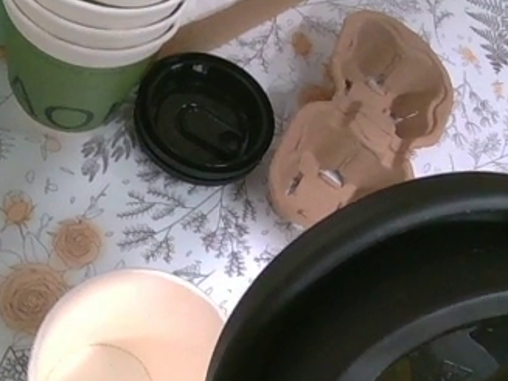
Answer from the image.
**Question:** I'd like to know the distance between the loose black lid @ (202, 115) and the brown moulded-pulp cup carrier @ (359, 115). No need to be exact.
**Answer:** 4 inches

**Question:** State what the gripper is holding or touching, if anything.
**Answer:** No gripper fingers are clearly visible, so I can't tell whether anything is being held or touched.

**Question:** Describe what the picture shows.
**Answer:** A stack of green paper cups, black lids, a brown pulp carrier and an open pale cup sit on a floral-patterned surface, with a large round black object in the foreground.

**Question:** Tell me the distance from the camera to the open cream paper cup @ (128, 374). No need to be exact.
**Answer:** 14 inches

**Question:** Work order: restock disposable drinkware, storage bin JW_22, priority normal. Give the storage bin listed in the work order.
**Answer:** JW_22

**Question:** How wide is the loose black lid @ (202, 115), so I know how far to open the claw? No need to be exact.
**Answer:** 4 inches

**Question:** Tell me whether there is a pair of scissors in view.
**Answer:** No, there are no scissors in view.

